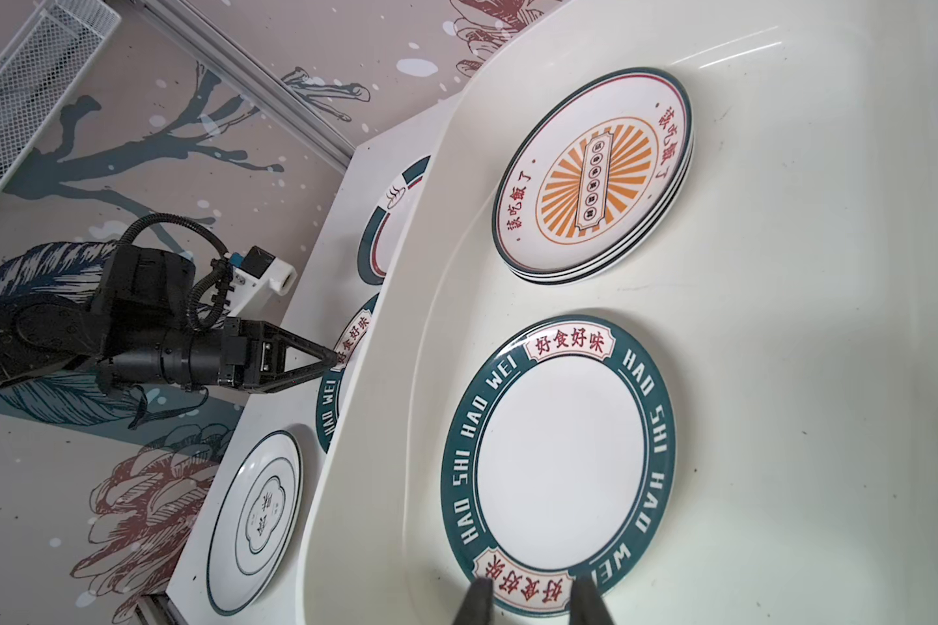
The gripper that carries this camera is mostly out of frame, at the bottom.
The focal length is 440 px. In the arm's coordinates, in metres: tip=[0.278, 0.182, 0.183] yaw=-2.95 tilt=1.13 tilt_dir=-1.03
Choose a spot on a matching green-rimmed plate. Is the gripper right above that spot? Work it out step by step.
Matching green-rimmed plate: pixel (560, 441)
Going straight down, the gripper lands at: (732, 614)
Error right in the image ≈ -0.083 m
Error up in the image ≈ 0.097 m
Image right, in the arm's axes = (cos(yaw), sin(yaw)) = (cos(-2.95), sin(-2.95)) = (-0.982, -0.190)
Image up, in the arm's axes = (-sin(yaw), cos(yaw)) = (0.190, -0.982)
Move = error right × image right + error up × image up = -0.083 × (-0.982, -0.190) + 0.097 × (0.190, -0.982) = (0.100, -0.079) m
Goal = tip + move = (0.278, 0.182) + (0.100, -0.079) = (0.378, 0.103) m
Distance to move = √(0.100² + (-0.079)²) = 0.127 m
Lined up (within 0.02 m)? 0.127 ≥ 0.02, so no
